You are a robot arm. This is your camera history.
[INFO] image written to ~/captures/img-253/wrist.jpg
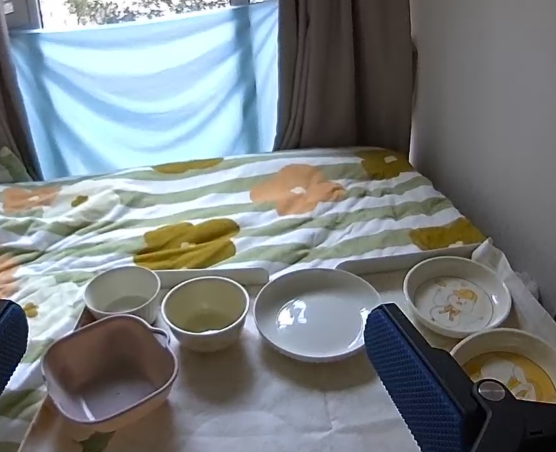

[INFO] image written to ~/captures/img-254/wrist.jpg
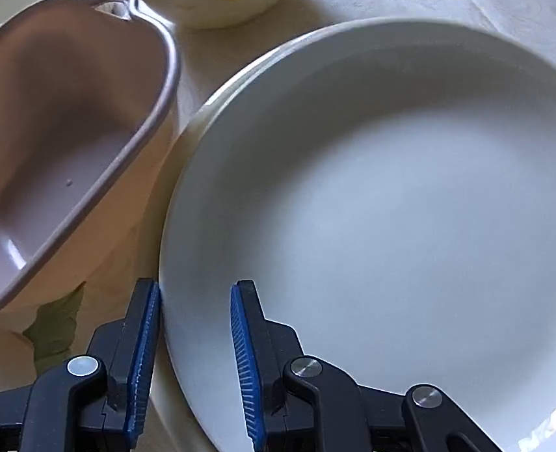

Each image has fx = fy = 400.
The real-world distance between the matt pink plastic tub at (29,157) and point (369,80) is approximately 18.8 centimeters.
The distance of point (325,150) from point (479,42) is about 8.1 centimeters.
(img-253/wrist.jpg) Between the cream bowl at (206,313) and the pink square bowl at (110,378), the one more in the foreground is the pink square bowl.
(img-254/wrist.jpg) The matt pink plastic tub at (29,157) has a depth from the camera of 19.7 centimeters.
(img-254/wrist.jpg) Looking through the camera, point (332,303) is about 13.6 centimeters away.
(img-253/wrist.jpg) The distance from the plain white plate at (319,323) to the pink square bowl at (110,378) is 29.3 centimeters.
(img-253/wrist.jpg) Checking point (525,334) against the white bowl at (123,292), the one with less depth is point (525,334).
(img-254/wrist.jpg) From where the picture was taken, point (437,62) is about 14.7 centimeters away.
